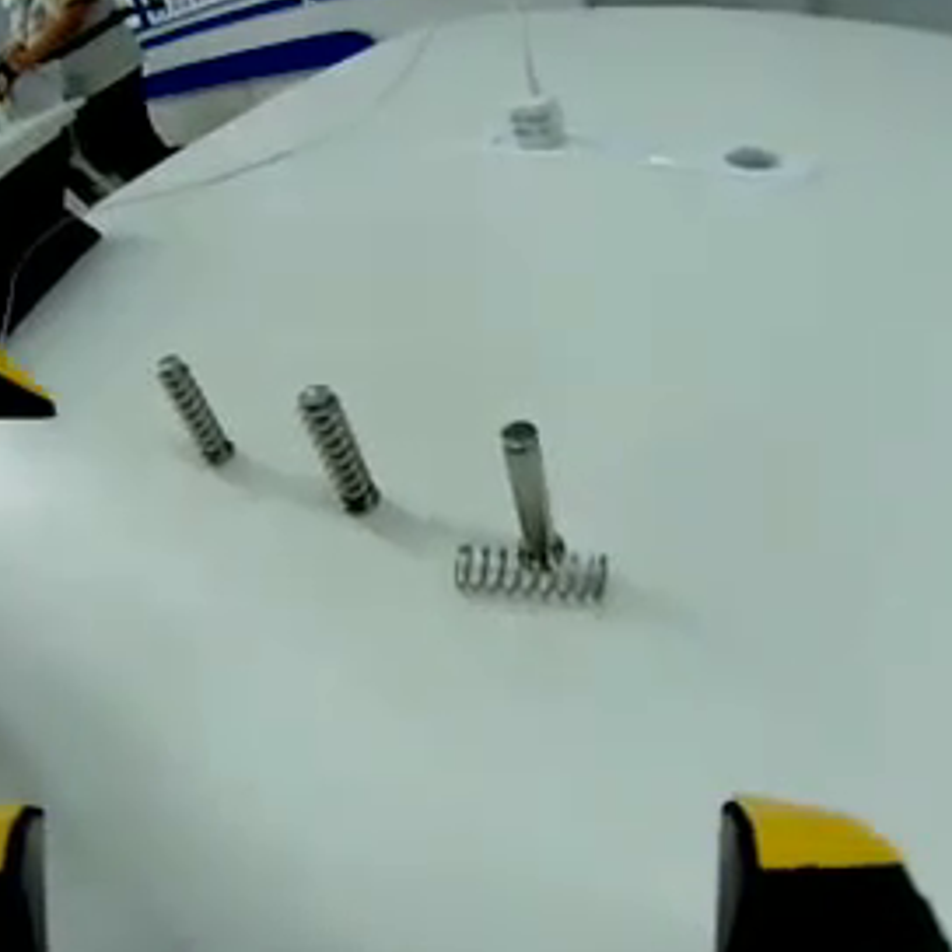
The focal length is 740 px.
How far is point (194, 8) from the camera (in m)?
2.901
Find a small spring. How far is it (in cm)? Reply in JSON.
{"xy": [491, 572], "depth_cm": 25.8}
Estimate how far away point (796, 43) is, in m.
0.640
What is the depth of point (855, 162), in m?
0.409
